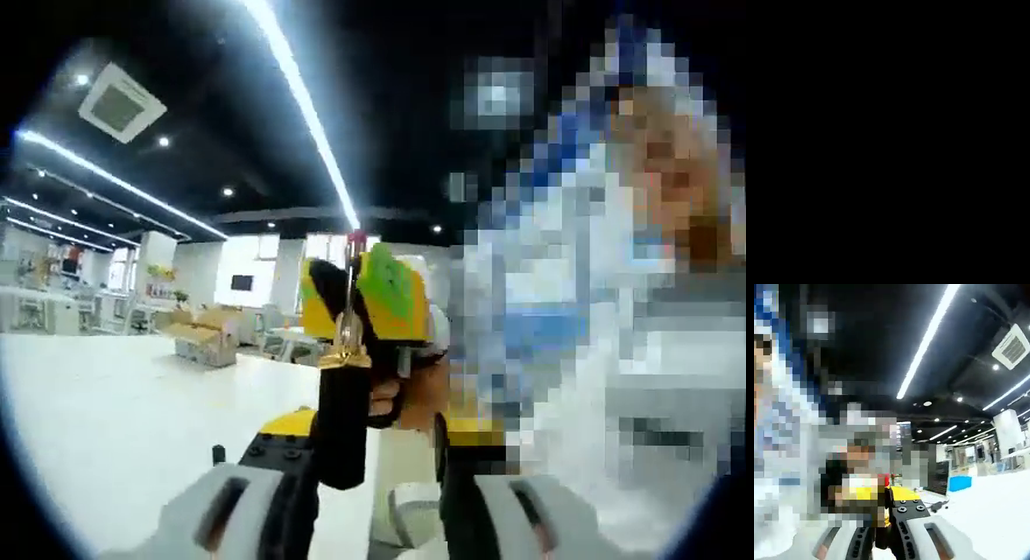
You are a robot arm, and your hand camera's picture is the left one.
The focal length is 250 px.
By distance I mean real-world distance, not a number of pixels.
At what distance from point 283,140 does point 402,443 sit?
125.19 inches

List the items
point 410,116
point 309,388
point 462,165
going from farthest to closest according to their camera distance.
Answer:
point 462,165 > point 410,116 > point 309,388

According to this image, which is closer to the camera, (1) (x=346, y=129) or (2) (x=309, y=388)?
(2) (x=309, y=388)

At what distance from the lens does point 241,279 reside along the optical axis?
5010mm

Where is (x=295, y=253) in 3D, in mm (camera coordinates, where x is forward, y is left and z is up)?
(5169, 1823, 914)

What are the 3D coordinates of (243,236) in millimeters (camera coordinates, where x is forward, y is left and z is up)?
(5212, 3273, 1371)

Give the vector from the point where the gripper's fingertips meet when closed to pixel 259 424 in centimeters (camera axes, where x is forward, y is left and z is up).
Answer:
(25.9, 22.5, -19.8)

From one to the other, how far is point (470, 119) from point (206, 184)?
3.98 metres

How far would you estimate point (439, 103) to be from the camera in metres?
1.81

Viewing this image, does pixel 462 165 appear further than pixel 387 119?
Yes

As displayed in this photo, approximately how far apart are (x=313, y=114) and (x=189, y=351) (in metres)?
2.01

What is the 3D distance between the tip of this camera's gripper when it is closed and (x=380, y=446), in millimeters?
328

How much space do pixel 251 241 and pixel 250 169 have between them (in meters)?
2.60

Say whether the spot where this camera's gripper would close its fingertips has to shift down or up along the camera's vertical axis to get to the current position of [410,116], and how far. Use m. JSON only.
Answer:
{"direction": "up", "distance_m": 1.887}

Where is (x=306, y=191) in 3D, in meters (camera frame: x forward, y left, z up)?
(3.681, 1.166, 1.676)

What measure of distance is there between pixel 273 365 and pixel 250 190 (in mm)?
3769

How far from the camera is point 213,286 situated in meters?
4.86

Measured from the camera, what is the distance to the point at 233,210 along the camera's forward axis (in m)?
4.12

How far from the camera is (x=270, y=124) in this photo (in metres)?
2.08

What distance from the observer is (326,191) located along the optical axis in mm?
3703

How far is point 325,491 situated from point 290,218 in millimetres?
4706

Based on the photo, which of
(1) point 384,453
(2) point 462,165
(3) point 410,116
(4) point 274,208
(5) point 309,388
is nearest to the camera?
(1) point 384,453

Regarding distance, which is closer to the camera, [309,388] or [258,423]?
[258,423]

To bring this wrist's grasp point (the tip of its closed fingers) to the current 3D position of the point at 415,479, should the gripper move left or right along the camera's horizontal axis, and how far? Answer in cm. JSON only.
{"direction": "right", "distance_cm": 5.6}

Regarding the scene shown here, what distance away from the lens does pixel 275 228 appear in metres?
5.08

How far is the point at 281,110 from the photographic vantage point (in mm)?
1901

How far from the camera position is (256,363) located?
0.84m
